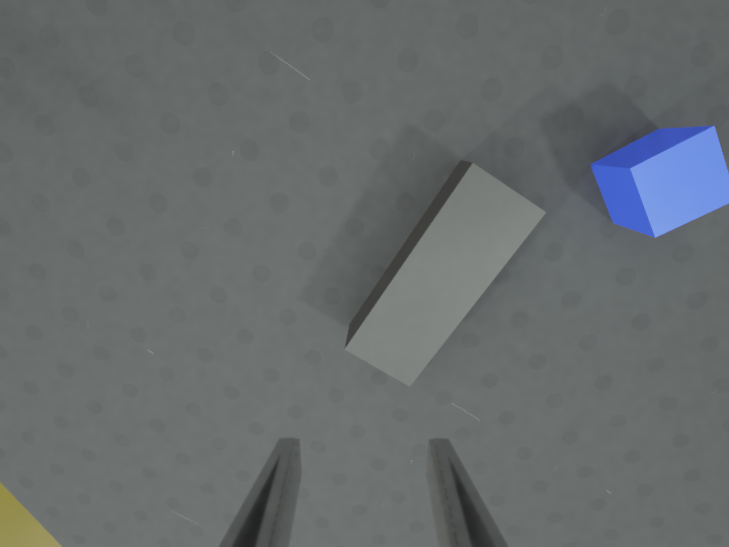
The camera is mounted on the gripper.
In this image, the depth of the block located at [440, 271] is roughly 7.7 inches.
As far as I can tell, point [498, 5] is 7.3 inches from the camera.
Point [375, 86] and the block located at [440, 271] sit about 3.9 inches from each other.
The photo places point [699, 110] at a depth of 7.7 inches.
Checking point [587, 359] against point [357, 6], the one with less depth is point [357, 6].
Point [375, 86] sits 7.8 inches from the camera.
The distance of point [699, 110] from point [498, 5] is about 4.4 inches.
